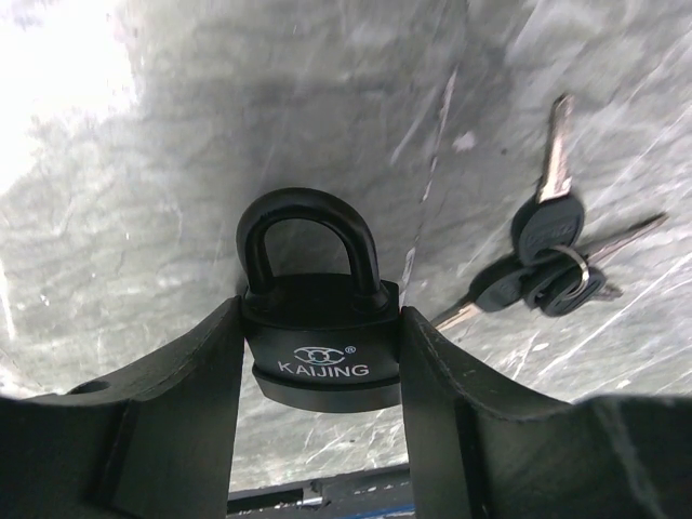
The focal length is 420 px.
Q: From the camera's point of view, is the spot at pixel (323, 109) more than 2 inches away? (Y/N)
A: Y.
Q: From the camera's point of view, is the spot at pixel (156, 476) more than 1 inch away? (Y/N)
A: Y.
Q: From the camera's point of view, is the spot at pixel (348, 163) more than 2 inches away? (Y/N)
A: Y.
